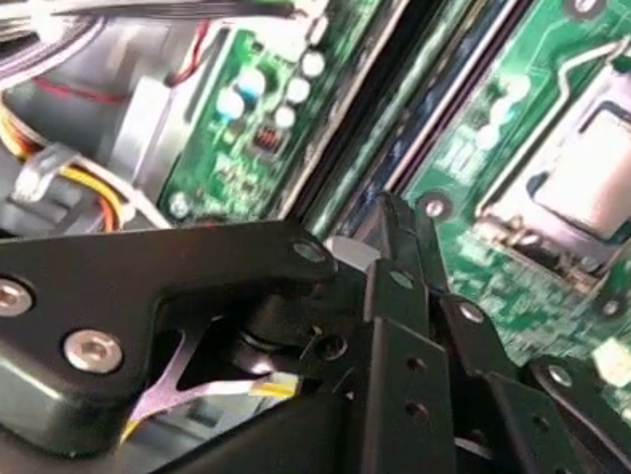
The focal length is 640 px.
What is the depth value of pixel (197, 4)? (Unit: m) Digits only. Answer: 0.142
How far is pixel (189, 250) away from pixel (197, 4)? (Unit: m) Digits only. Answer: 0.066
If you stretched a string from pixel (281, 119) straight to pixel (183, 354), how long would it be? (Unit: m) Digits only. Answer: 0.101
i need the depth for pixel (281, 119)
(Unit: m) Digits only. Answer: 0.189
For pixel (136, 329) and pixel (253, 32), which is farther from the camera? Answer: pixel (253, 32)
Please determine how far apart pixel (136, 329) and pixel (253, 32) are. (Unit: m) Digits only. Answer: 0.127
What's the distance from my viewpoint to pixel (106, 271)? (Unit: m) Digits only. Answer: 0.089
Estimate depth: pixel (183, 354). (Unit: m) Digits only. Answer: 0.104
